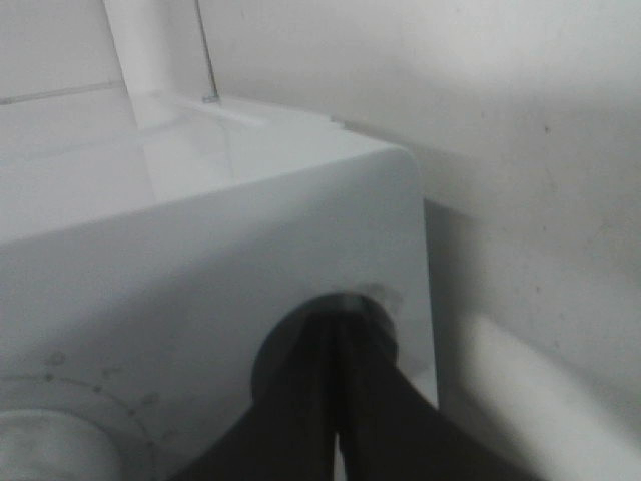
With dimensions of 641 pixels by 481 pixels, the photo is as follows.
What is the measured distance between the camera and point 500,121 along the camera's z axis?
0.109 m

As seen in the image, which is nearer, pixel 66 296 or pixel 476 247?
pixel 66 296

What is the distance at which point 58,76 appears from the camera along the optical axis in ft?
2.095

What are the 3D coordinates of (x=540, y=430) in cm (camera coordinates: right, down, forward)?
(5.0, 4.7, 11.5)

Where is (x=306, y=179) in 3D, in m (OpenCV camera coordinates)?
(-0.003, -0.008, 0.096)

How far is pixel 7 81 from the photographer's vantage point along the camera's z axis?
61.7cm

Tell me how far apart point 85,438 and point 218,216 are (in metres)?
0.043

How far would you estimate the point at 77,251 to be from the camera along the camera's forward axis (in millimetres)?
81

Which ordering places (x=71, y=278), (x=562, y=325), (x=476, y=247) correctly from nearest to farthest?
1. (x=71, y=278)
2. (x=562, y=325)
3. (x=476, y=247)

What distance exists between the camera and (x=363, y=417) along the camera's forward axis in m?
0.080

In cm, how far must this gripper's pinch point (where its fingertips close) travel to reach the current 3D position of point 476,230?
4.8

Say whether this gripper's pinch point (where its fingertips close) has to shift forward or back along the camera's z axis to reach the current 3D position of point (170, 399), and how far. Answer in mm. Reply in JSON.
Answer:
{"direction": "back", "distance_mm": 27}

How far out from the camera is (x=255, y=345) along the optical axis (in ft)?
0.320

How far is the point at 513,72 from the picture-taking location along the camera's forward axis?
10.4 centimetres

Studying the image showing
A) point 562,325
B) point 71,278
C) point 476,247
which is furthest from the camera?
point 476,247

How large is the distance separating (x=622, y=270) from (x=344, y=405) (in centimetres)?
5.6

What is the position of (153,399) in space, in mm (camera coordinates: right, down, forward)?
(-31, 33, 92)

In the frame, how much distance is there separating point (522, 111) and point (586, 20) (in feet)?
0.068

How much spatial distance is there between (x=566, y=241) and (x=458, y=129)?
0.038 m

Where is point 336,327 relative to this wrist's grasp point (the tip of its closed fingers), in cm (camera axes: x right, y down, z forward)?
(0.3, -0.9, -1.6)

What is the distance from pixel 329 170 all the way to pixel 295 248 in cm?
1.6

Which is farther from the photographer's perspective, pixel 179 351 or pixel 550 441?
pixel 550 441

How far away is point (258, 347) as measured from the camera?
0.322 ft

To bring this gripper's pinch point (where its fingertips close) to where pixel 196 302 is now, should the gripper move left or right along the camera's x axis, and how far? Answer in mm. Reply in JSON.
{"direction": "left", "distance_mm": 23}

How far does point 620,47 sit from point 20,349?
0.356ft

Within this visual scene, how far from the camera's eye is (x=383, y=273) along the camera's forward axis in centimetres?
10.6
